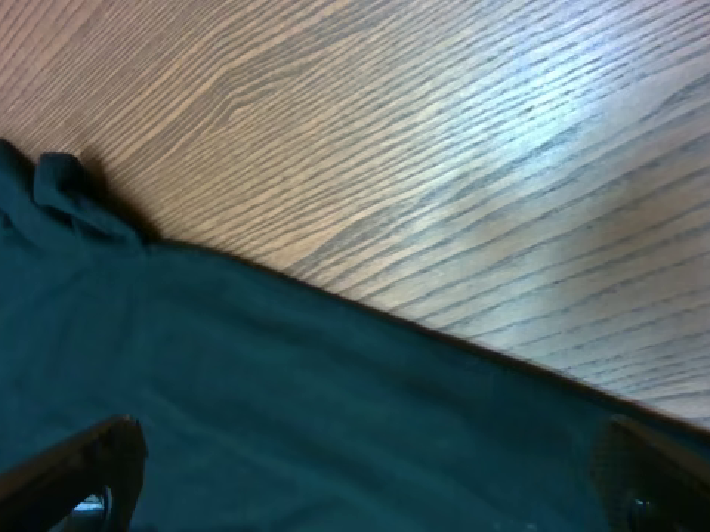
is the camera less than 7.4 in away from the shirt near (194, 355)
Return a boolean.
False

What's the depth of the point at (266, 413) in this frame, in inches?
Approximately 11.8 in

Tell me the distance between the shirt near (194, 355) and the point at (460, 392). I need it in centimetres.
Approximately 17.6 cm

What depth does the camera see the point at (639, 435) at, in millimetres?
Approximately 80 mm

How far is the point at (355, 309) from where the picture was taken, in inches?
Approximately 10.1 in

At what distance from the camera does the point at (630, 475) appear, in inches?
Approximately 3.2 in

